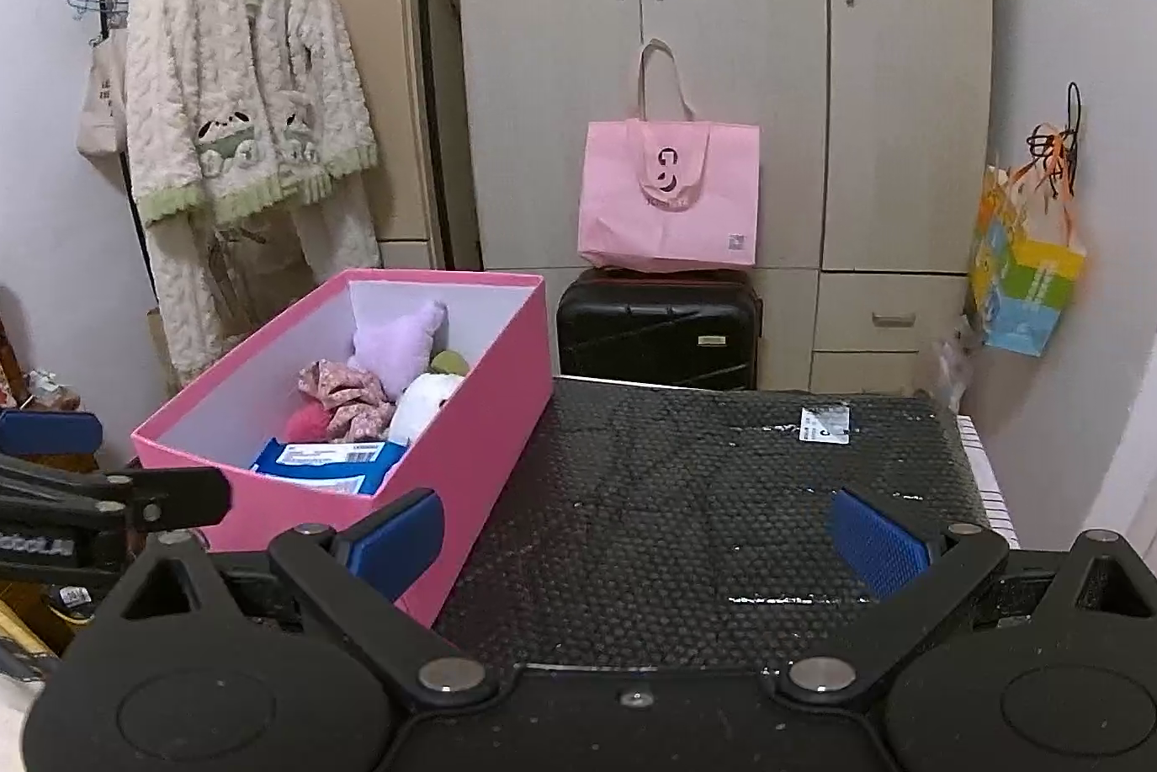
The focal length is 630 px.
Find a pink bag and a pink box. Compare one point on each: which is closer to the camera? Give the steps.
Pink bag: at (670, 192), depth ~ 106.8 cm
Pink box: at (221, 420), depth ~ 38.4 cm
Compare the depths: 38.4 < 106.8
Closer to the camera: pink box
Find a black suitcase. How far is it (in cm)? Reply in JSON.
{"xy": [651, 328], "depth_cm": 106.9}
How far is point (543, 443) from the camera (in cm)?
49.4
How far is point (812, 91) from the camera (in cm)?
107.0
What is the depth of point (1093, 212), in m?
0.710
